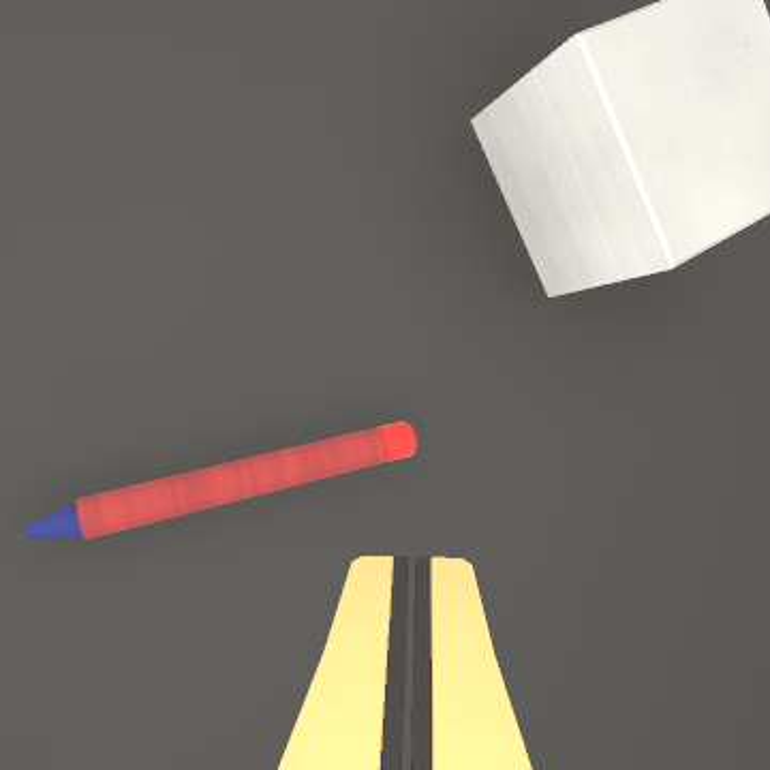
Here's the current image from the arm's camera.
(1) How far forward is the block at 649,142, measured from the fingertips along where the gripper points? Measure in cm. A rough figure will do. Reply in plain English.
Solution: In the gripper's forward direction, the gap from the tips to the block at 649,142 measures 7 cm.
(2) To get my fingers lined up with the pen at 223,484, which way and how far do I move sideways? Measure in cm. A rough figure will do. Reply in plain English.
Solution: Seen from the wrist camera, the pen at 223,484 is offset from the fingertips by 4 cm to the left.
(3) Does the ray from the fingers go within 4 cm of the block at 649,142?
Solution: no
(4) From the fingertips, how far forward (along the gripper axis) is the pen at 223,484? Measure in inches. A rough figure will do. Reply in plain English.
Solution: Looking down the gripper's axis, the fingertips are behind the pen at 223,484 by 2 in.
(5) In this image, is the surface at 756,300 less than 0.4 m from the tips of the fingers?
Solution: yes
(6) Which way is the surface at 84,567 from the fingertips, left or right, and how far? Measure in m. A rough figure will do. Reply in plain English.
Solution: The sideways correction needed to align the end effector with the surface at 84,567 is 0.07 m to the left.
